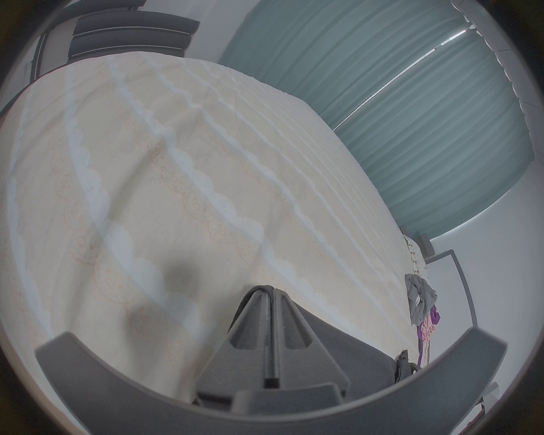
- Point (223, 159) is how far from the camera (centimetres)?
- 14.7 cm.
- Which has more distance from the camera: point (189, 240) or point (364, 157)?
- Point (364, 157).
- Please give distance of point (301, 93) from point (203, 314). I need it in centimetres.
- 165.1 cm.
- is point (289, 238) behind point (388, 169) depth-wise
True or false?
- False.
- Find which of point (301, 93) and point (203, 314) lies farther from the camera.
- Point (301, 93).
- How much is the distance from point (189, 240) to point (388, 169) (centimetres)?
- 166.7 cm.
